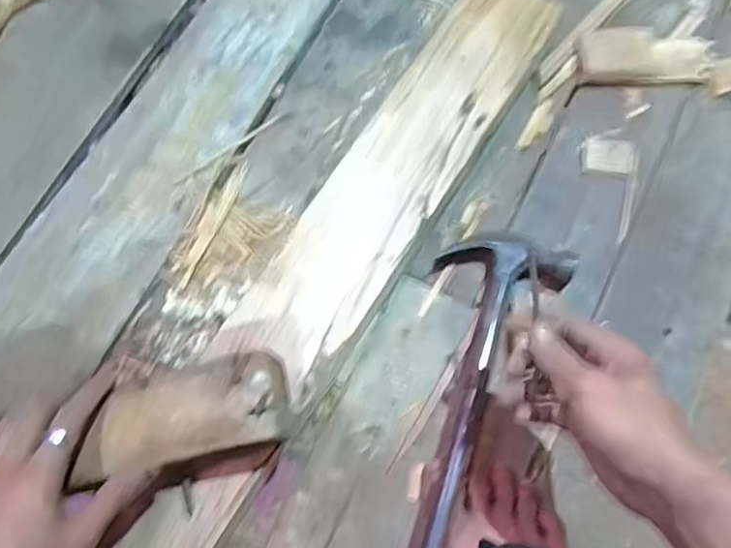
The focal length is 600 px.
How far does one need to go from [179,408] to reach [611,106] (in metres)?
0.52

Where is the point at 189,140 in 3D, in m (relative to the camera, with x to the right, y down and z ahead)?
(-0.186, -0.140, 0.627)

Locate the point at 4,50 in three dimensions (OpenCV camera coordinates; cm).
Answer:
(-40.3, -24.9, 66.3)

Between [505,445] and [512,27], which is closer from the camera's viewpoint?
[505,445]

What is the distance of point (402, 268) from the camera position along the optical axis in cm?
59.0

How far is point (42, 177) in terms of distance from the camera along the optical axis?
630 mm

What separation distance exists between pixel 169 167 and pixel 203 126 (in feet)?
0.18

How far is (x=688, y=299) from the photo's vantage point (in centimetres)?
56.6

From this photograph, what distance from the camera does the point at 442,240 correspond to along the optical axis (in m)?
0.60

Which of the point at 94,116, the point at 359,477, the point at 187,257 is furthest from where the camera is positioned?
the point at 94,116

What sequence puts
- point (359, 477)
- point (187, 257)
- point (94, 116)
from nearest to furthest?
point (359, 477), point (187, 257), point (94, 116)

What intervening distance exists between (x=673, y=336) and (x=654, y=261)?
74 mm

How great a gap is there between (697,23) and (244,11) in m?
0.50

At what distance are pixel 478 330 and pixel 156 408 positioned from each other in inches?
11.24

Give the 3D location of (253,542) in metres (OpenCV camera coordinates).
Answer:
(-0.098, 0.234, 0.519)

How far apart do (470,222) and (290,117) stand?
0.22m

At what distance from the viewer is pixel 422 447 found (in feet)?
1.75

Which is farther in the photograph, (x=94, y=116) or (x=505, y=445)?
(x=94, y=116)

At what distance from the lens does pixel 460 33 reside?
0.59 m

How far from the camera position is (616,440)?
36.6cm

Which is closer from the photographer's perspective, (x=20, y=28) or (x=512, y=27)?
(x=512, y=27)

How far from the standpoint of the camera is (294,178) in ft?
2.02

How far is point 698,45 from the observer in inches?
25.30
